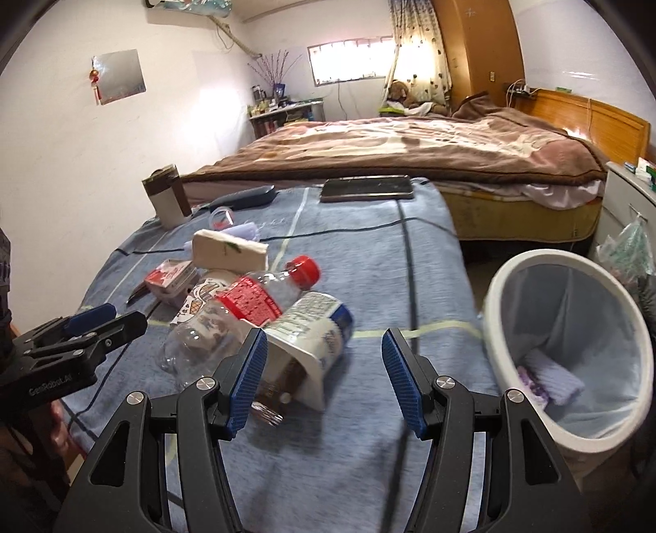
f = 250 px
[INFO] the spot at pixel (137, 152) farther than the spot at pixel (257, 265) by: 34.3 in.
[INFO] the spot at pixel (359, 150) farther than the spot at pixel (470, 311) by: 27.8 in.
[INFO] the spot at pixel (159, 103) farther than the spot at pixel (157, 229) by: 27.3 in.
